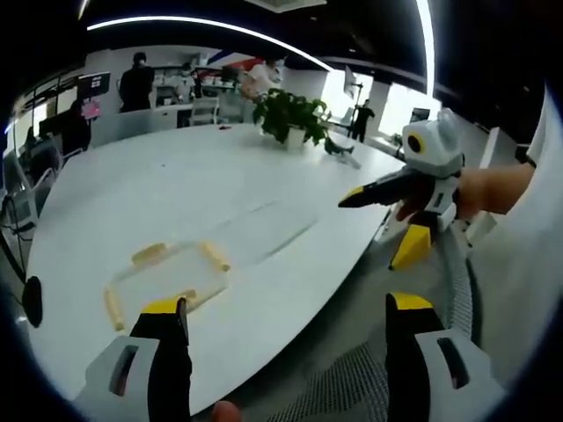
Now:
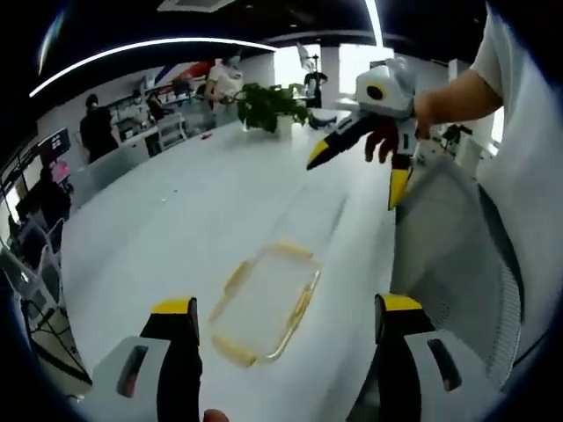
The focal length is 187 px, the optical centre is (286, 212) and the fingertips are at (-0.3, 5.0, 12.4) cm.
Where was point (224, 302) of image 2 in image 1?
[132, 271]
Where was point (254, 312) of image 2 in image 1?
[146, 291]
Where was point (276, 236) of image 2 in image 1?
[207, 237]
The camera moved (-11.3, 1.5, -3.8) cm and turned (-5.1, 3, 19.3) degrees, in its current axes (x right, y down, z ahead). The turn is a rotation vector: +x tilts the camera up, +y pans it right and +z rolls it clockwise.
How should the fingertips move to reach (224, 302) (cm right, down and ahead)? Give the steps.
Same point in image 1: (132, 271)
Lens distortion: too large to triangulate
Depth ≈ 23.9 cm
Right of the camera ≈ -9.0 cm
Down from the camera ≈ 13.2 cm
Offset = (right, down, depth) − fingertips = (-9.0, 13.2, 23.9) − (-0.3, 5.0, 12.4) = (-8.7, 8.2, 11.5) cm
Would closing now pinch that exact spot? no
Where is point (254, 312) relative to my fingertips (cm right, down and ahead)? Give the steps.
Same point in image 1: (146, 291)
Lens distortion: too large to triangulate
Depth ≈ 22.8 cm
Right of the camera ≈ -4.4 cm
Down from the camera ≈ 13.8 cm
Offset = (right, down, depth) − fingertips = (-4.4, 13.8, 22.8) − (-0.3, 5.0, 12.4) = (-4.1, 8.8, 10.4) cm
Would closing now pinch that exact spot? no
